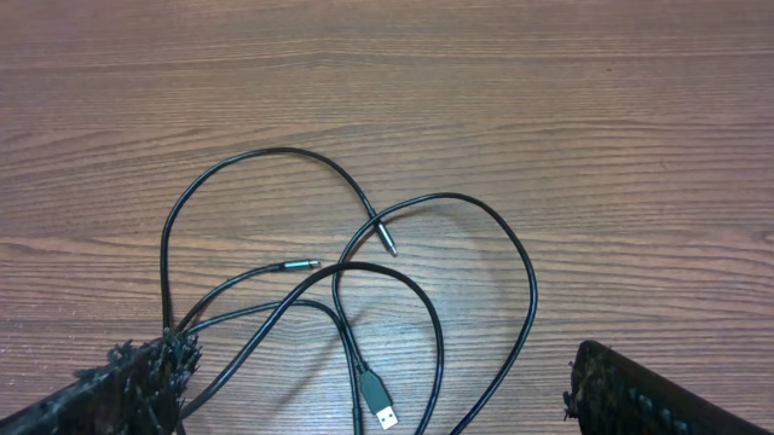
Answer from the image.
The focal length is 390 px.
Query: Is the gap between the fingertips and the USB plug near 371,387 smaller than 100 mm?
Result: No
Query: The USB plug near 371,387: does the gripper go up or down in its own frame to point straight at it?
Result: Down
